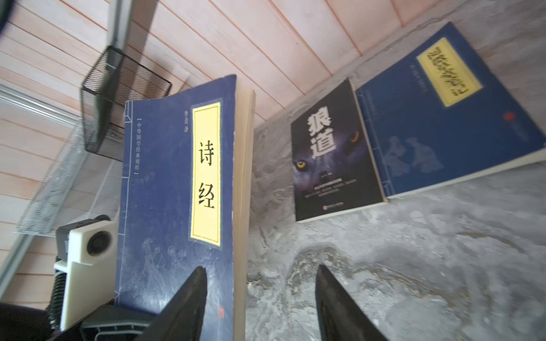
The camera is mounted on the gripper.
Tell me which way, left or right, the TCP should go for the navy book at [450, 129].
For the navy book at [450, 129], it's right.
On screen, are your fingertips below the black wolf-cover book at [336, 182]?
Yes.
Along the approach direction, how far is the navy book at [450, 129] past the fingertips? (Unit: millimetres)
Approximately 145 mm.
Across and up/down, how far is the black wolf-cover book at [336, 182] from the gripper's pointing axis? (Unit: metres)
Move the gripper 0.115 m to the right and 0.066 m down.
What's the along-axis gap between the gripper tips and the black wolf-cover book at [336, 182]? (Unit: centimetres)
19.9 cm along the approach axis.
